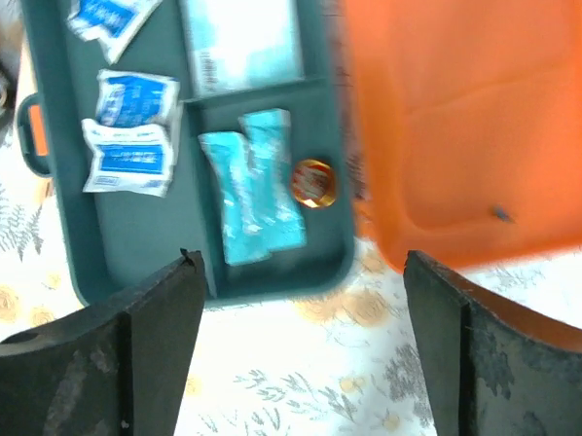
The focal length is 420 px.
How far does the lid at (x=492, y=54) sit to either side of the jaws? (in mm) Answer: Right: 136 millimeters.
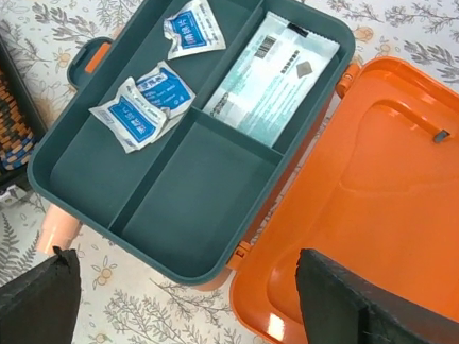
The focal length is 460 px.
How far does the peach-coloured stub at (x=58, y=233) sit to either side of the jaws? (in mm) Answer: Left: 119 millimeters.
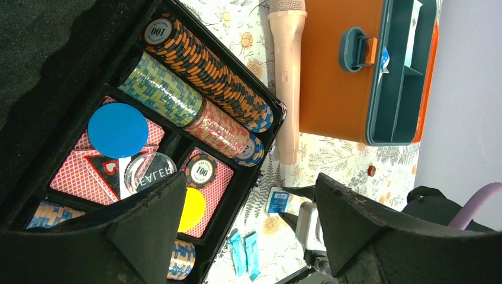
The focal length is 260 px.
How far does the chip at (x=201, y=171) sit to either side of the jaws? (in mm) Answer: Left: 54 millimeters.
